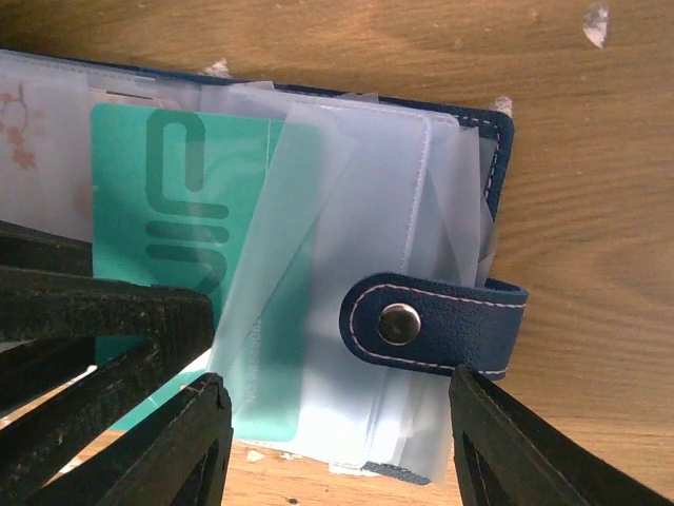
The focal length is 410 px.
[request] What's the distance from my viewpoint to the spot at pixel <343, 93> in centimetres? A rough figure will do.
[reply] 11 centimeters.
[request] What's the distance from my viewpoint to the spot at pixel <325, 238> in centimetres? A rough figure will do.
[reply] 10 centimeters.
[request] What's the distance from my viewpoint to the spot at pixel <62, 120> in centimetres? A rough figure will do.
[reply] 11 centimeters.
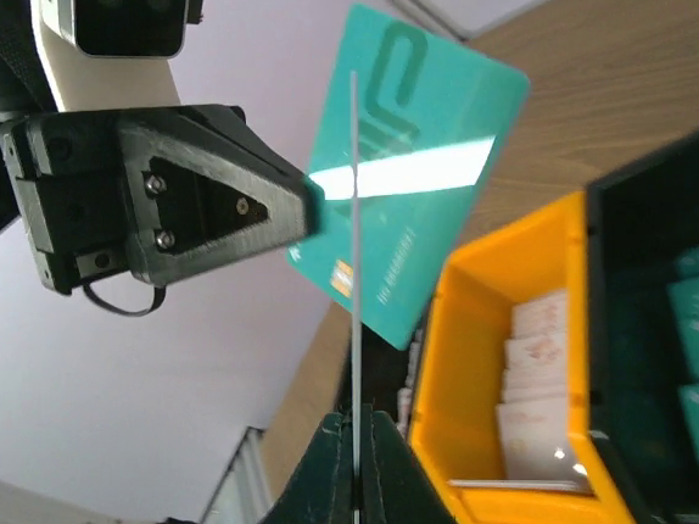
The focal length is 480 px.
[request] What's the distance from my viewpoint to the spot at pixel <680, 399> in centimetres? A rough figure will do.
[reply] 22 centimeters.
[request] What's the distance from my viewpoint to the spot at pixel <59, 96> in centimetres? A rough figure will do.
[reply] 18 centimeters.
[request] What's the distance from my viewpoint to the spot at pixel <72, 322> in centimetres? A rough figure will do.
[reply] 66 centimeters.
